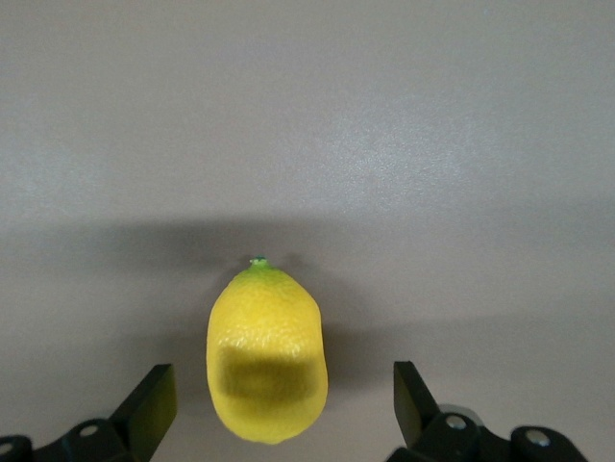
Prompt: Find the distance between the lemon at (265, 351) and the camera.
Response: 0.166 m

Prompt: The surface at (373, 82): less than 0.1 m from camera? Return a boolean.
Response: false

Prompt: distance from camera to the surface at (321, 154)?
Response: 0.209 m

